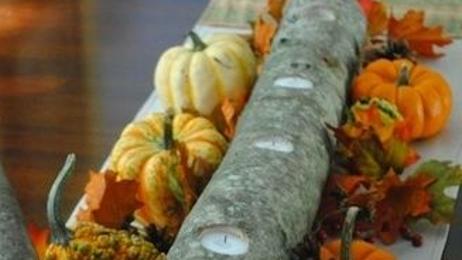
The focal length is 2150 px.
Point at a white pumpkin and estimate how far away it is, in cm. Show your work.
Pixel: (205, 72)
Edges: (156, 89), (253, 55)
Span in pixels = √((253 − 156)² + (89 − 55)²) = 103 px
True span ≈ 9.6 cm
Distance from the camera = focal length × true span / span in pixels = 2150 × 9.6 / 103 = 200.4 cm
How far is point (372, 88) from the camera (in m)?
2.006
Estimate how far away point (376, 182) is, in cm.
183.9
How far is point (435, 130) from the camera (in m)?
2.010
